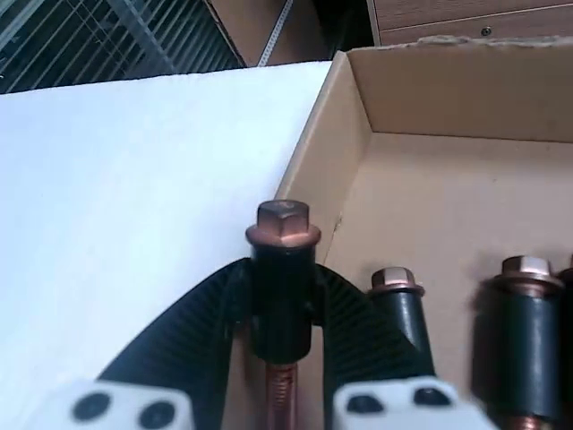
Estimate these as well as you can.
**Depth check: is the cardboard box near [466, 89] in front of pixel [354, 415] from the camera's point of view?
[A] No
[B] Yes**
[A] No

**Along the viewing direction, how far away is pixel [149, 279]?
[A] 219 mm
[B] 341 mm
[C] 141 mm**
[A] 219 mm

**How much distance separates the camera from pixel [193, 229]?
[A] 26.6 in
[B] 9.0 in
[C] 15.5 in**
[B] 9.0 in

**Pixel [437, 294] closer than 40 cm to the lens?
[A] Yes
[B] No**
[A] Yes

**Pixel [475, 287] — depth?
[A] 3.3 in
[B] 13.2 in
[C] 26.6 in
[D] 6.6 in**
[D] 6.6 in

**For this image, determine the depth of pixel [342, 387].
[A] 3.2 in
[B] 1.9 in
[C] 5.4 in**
[A] 3.2 in

